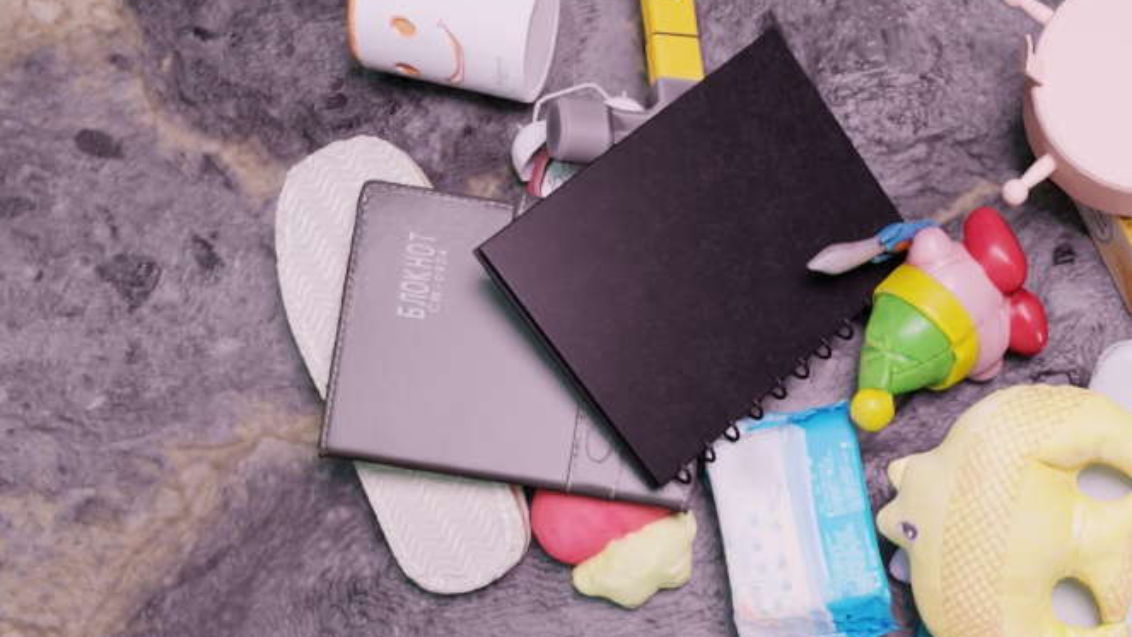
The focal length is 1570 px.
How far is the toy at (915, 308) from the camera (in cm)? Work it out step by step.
Endpoints: (849, 402), (1047, 334)
Actual size ≈ 12.0 cm
Apparent size = √((1047 - 849)² + (402 - 334)²) = 209 px
Depth = focal length · actual size / apparent size = 1570 · 12.0 / 209 = 90.1 cm
